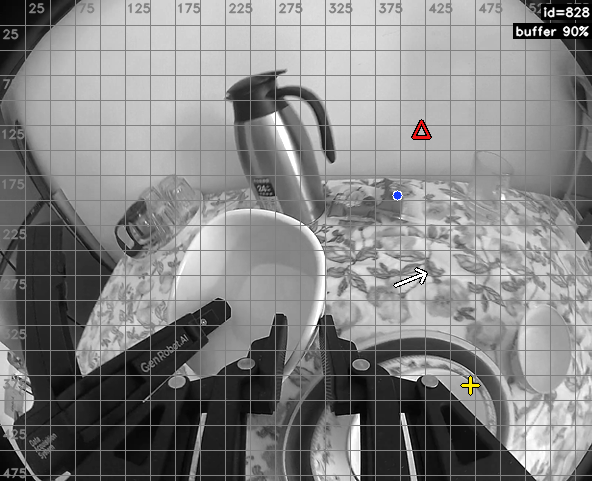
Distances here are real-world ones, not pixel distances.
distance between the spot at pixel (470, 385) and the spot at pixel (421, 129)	45.7 centimetres.
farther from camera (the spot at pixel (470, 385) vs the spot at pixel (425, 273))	The spot at pixel (425, 273).
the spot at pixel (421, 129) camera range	36.5 centimetres.
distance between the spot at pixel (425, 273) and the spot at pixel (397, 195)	14.0 centimetres.
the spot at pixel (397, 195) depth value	34.7 centimetres.
